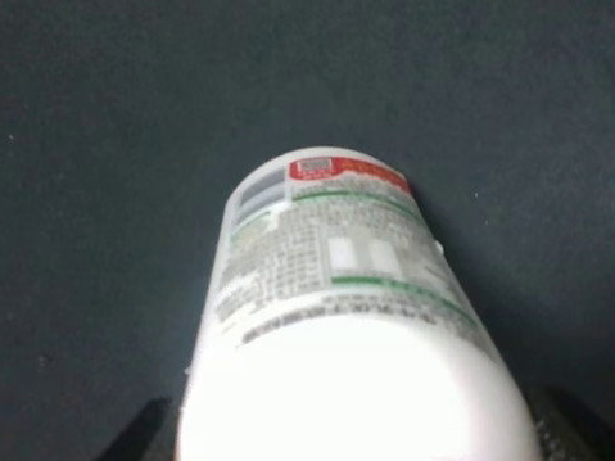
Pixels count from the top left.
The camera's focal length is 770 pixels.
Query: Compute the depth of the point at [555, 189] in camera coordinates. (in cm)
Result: 22.0
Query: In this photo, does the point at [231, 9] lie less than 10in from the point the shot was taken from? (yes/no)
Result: yes
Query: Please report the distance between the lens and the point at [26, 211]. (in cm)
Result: 21.0
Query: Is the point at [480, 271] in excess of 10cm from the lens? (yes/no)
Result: yes
